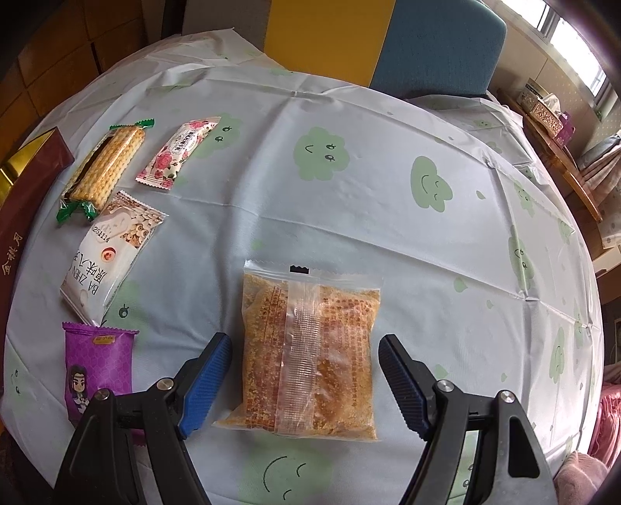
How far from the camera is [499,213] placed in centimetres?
18.0

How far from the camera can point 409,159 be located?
185 millimetres

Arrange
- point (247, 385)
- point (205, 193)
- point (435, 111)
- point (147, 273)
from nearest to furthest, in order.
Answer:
point (247, 385) → point (147, 273) → point (205, 193) → point (435, 111)

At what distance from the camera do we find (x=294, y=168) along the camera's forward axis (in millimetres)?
162

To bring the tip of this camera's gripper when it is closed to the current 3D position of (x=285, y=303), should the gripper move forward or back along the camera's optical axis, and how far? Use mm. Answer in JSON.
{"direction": "back", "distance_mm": 20}

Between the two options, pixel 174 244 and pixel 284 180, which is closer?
pixel 174 244

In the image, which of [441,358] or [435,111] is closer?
[441,358]

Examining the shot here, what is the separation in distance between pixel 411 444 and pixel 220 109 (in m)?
0.304

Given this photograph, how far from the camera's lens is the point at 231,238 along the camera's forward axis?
0.442 feet

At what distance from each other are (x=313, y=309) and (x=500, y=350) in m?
0.151

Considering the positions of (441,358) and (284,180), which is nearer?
(441,358)

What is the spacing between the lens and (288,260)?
0.134 meters

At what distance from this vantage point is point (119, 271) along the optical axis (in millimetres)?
108

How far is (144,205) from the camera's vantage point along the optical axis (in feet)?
0.429

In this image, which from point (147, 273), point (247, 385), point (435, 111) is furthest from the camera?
point (435, 111)

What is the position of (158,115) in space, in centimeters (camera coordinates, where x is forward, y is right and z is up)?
(17.3, -15.1, 16.0)

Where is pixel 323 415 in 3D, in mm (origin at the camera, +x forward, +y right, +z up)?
(88, 8, -61)

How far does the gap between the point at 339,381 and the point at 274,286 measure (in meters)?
0.054

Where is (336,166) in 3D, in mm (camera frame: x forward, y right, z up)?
(168, 24, 80)

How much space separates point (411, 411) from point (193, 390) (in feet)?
0.262

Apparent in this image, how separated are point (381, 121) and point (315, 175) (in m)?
0.120

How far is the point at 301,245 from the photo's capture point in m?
0.139

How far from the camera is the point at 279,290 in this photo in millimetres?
114

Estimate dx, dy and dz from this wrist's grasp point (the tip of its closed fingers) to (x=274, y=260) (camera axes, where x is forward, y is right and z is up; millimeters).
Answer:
(3, -18, 42)

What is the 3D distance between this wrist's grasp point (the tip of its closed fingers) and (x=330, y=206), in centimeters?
8.4

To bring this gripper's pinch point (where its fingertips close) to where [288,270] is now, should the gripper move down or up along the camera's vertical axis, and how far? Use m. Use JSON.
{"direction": "up", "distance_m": 0.037}

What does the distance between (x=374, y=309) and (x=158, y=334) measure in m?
0.115
